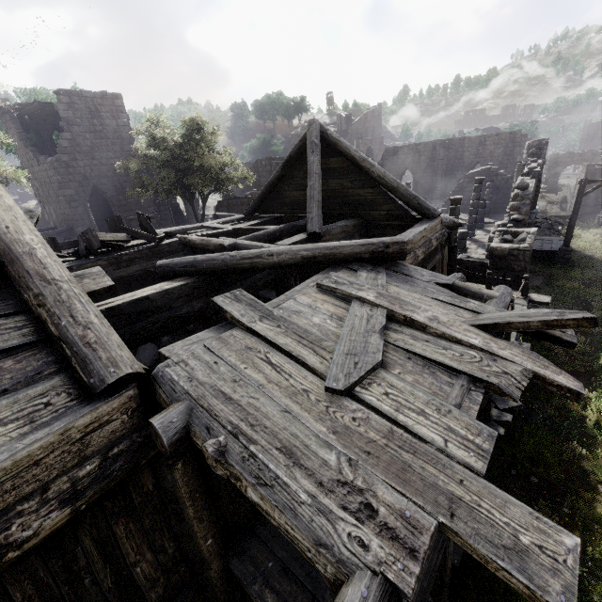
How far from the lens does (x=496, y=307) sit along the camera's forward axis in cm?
453

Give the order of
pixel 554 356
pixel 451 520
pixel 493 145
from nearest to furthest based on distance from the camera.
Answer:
pixel 451 520
pixel 554 356
pixel 493 145

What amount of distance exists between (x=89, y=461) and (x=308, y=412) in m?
1.91

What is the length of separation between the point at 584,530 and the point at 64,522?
8.62m

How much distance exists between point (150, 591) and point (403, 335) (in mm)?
4058

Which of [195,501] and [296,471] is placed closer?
[296,471]

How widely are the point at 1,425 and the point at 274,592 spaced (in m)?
3.57

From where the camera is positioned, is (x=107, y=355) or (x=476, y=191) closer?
(x=107, y=355)

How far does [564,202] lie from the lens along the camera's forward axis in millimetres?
47500

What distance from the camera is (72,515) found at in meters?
2.48

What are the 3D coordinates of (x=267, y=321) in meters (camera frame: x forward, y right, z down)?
(3.68, -0.41, 0.25)

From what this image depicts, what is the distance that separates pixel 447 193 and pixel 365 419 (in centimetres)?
4290

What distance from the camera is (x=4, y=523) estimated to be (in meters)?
2.19

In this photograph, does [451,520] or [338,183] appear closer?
[451,520]

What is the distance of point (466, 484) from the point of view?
7.16ft

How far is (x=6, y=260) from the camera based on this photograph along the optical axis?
124 inches

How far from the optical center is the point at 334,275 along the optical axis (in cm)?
487

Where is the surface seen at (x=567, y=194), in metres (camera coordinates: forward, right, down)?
(43.44, 38.48, -15.41)

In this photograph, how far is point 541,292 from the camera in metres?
14.9

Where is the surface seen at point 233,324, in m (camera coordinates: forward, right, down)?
(3.89, -0.87, 0.30)

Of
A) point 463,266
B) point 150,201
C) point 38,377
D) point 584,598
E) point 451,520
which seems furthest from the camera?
point 150,201

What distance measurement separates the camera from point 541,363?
3332 millimetres

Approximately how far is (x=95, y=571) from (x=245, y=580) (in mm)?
1901
